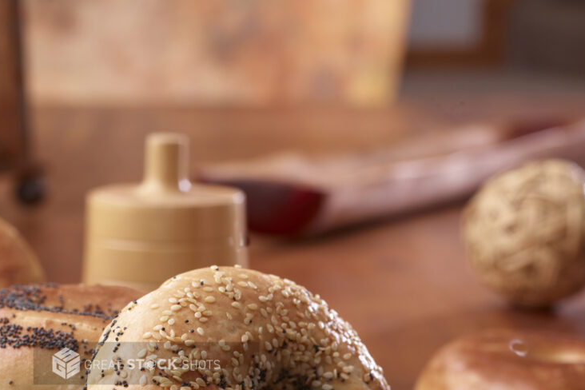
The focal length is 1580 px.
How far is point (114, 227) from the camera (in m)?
0.69
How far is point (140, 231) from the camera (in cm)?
69.0
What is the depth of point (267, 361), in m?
0.52
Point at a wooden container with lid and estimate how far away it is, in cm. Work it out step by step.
Pixel: (161, 222)
Edges: (85, 249), (242, 194)
Span in pixels = sqrt((242 - 85)^2 + (249 - 194)^2) = 166 px
True span: about 7.3 cm
Depth = focal length * true span / span in pixels = 1580 * 7.3 / 166 = 69.5 cm
